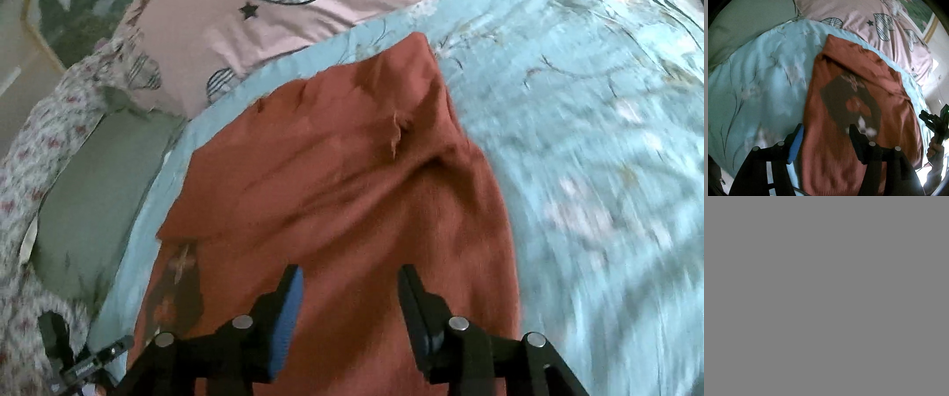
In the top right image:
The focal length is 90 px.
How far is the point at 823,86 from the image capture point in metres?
0.183

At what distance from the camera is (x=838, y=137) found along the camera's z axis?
5.37 inches

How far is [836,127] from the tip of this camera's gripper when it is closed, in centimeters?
2.1

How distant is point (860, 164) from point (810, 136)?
0.096 meters

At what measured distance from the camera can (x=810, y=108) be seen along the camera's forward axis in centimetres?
14.6

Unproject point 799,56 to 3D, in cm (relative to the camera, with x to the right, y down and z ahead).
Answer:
(-7.3, -12.1, 22.3)

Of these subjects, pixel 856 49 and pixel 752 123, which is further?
pixel 856 49

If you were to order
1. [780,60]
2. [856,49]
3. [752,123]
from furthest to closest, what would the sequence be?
[856,49]
[780,60]
[752,123]

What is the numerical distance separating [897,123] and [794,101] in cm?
27.4

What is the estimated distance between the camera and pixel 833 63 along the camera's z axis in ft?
0.807

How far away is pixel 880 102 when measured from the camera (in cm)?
24.2

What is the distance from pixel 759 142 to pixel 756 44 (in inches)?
11.15

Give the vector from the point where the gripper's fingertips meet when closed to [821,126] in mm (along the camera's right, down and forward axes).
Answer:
(-7, 2, 6)

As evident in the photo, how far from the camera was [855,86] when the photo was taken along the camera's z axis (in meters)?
0.228

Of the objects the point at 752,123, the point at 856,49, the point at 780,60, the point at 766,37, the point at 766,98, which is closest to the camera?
the point at 752,123

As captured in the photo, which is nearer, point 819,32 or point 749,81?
point 749,81

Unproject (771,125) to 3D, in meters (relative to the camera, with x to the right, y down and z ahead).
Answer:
(-0.080, 0.034, 0.114)

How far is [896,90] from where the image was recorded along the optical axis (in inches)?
12.88

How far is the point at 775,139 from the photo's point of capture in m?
0.107

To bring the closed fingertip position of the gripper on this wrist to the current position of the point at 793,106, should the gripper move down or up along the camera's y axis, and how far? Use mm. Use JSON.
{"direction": "up", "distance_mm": 27}

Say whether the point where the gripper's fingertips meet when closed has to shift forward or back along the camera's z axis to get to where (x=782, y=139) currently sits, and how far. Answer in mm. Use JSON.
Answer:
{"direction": "back", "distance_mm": 19}

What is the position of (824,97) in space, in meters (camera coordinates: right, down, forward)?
(-0.003, -0.007, 0.168)

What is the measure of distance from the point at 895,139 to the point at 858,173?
12.8 cm

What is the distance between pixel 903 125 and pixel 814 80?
0.304 meters

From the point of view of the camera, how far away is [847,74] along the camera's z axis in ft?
0.804

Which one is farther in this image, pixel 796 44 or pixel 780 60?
pixel 796 44

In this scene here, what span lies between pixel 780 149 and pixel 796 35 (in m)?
0.376
